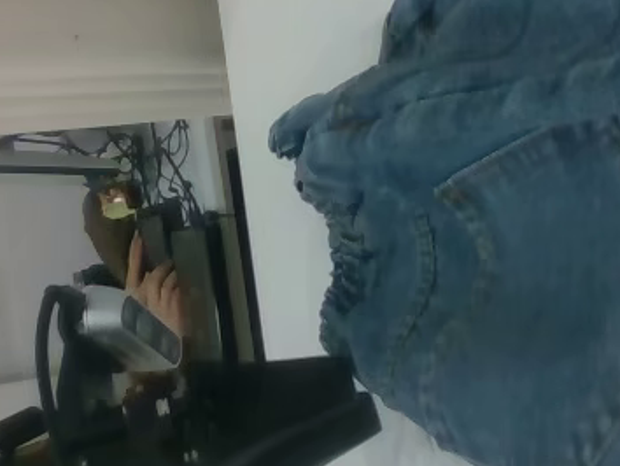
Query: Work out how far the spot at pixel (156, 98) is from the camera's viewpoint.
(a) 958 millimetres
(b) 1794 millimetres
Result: a
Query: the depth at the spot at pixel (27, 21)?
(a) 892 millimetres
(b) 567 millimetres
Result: a
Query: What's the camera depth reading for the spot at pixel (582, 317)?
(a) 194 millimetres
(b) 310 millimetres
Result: b
